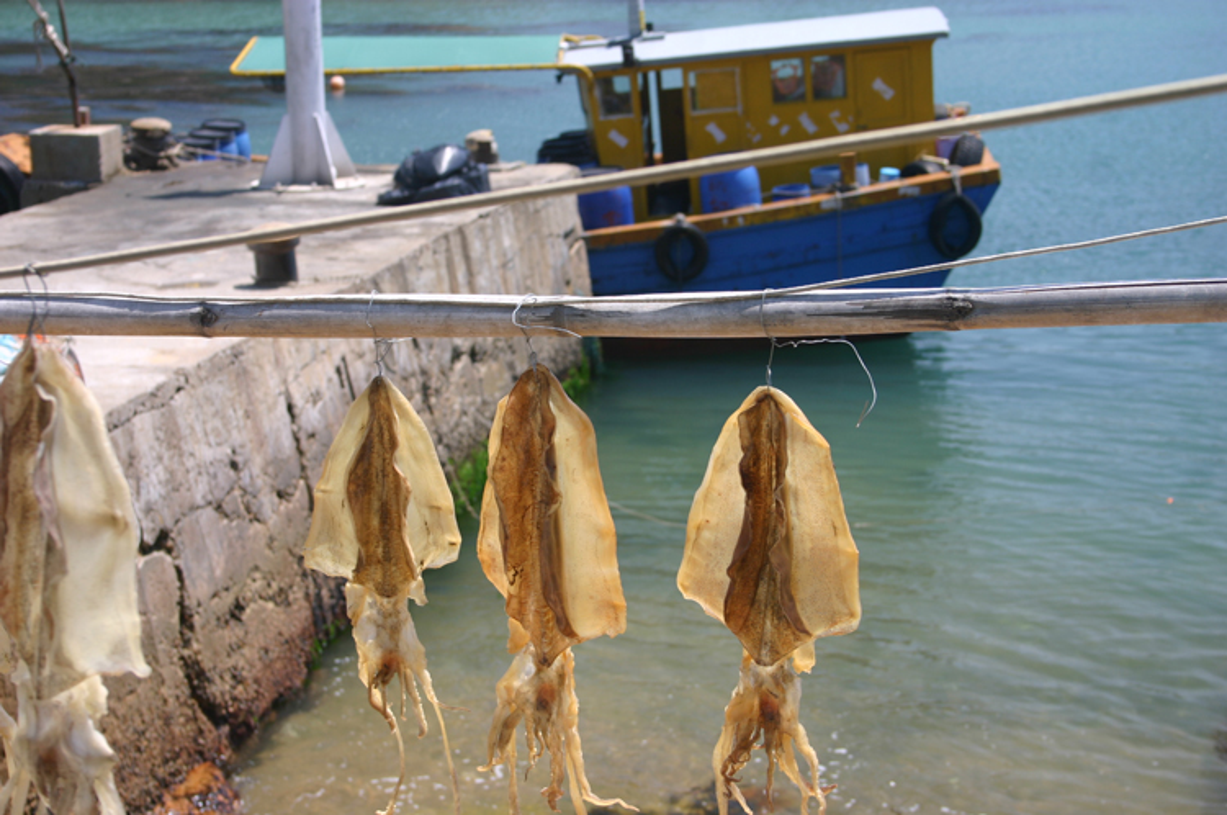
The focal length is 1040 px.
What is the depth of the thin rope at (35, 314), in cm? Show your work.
Edge pixels: (33, 263), (37, 338)
Real span: about 13.4 cm
Span in the image = sqrt((37 - 33)^2 + (338 - 263)^2) = 75 px
Depth = focal length * real span / span in the image = 1040 * 13.4 / 75 = 185.8 cm
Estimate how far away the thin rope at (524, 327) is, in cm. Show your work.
Edge pixels: (526, 294), (529, 368)
Real span: about 12.3 cm
Span in the image = sqrt((529 - 526)^2 + (368 - 294)^2) = 74 px
Depth = focal length * real span / span in the image = 1040 * 12.3 / 74 = 172.9 cm
